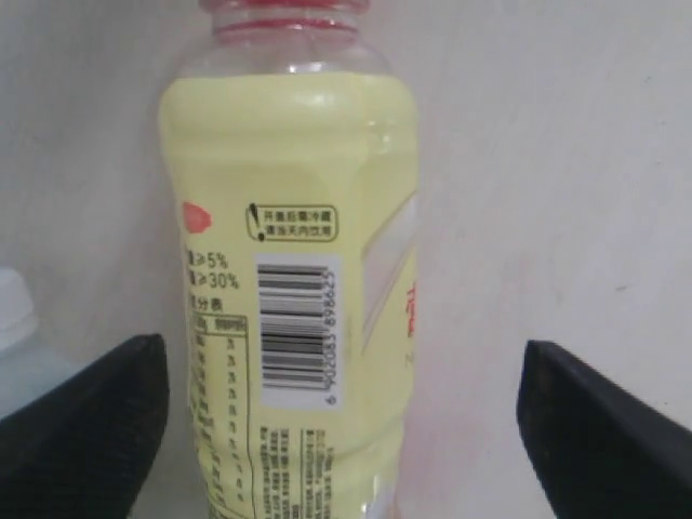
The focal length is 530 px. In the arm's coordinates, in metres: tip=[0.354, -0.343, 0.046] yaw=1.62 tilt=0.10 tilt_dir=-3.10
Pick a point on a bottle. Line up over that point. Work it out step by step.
Bottle: pixel (289, 121)
Spot straight below the gripper: (351, 377)
Gap right in the image ≈ -0.012 m
Gap up in the image ≈ 0.057 m
Image right, in the arm's axes = (cos(yaw), sin(yaw)) = (cos(1.62), sin(1.62)) = (-0.049, 0.999)
Image up, in the arm's axes = (-sin(yaw), cos(yaw)) = (-0.999, -0.049)
Move = gap right × image right + gap up × image up = -0.012 × (-0.049, 0.999) + 0.057 × (-0.999, -0.049) = (-0.056, -0.015) m
Target = tip + move = (0.354, -0.343) + (-0.056, -0.015) = (0.298, -0.358) m
Length of the move = √((-0.056)² + (-0.015)²) = 0.058 m
Lined up before the move (within 0.02 m)? 0.058 ≥ 0.02, so no
